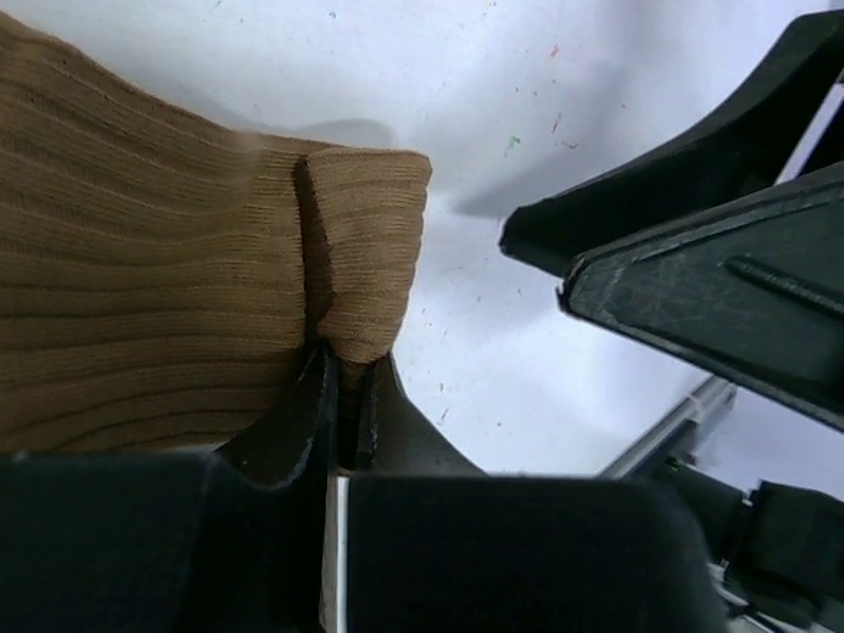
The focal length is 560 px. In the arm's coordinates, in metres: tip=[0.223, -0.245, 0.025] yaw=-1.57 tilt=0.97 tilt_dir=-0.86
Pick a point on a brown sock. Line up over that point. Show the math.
Brown sock: pixel (121, 289)
Where the gripper would land: (321, 342)
Offset right in the picture ≈ -0.053 m
Offset up in the picture ≈ 0.028 m
Picture right, in the arm's axes = (cos(yaw), sin(yaw)) = (cos(-1.57), sin(-1.57)) = (0.001, -1.000)
Picture up, in the arm's axes = (-sin(yaw), cos(yaw)) = (1.000, 0.001)
Move = offset right × picture right + offset up × picture up = -0.053 × (0.001, -1.000) + 0.028 × (1.000, 0.001) = (0.028, 0.053) m
Target = tip + move = (0.223, -0.245) + (0.028, 0.053) = (0.251, -0.192) m
Length of the move = √(0.028² + 0.053²) = 0.060 m
Lined up before the move (within 0.02 m)? 0.060 ≥ 0.02, so no
